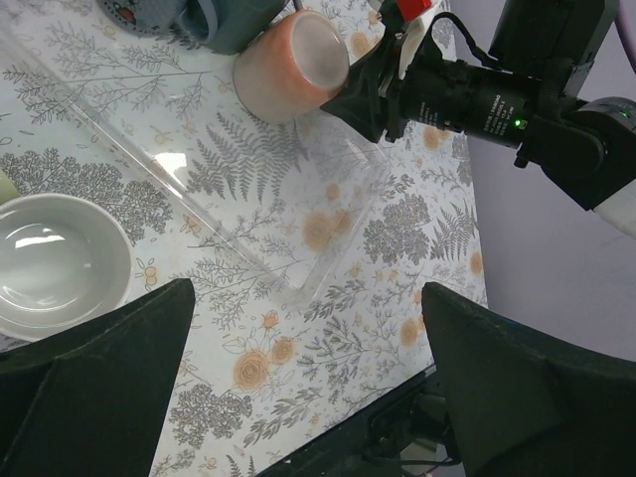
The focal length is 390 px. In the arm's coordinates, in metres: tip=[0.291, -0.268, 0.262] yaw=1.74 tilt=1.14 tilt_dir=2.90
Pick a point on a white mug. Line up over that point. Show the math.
White mug: at (65, 250)
Going straight down, the gripper lands at: (125, 285)
Error right in the picture ≈ -0.047 m
Error up in the picture ≈ 0.027 m
Picture right, in the arm's axes = (cos(yaw), sin(yaw)) = (cos(1.74), sin(1.74)) = (-0.168, 0.986)
Picture up, in the arm's axes = (-sin(yaw), cos(yaw)) = (-0.986, -0.168)
Move = error right × picture right + error up × picture up = -0.047 × (-0.168, 0.986) + 0.027 × (-0.986, -0.168) = (-0.019, -0.051) m
Target = tip + move = (0.291, -0.268) + (-0.019, -0.051) = (0.272, -0.319) m
Distance to move = √((-0.019)² + (-0.051)²) = 0.054 m
Lined up before moving (within 0.02 m)? 0.054 ≥ 0.02, so no
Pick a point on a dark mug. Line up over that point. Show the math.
Dark mug: at (142, 17)
Going straight down, the gripper lands at: (125, 285)
Error right in the picture ≈ -0.010 m (measured parallel to the ground, though from here the point appears right of the landing spot)
Error up in the picture ≈ 0.220 m
Picture right, in the arm's axes = (cos(yaw), sin(yaw)) = (cos(1.74), sin(1.74)) = (-0.168, 0.986)
Picture up, in the arm's axes = (-sin(yaw), cos(yaw)) = (-0.986, -0.168)
Move = error right × picture right + error up × picture up = -0.010 × (-0.168, 0.986) + 0.220 × (-0.986, -0.168) = (-0.215, -0.047) m
Target = tip + move = (0.291, -0.268) + (-0.215, -0.047) = (0.076, -0.315) m
Distance to move = √((-0.215)² + (-0.047)²) = 0.220 m
Lined up before moving (within 0.02 m)? 0.220 ≥ 0.02, so no
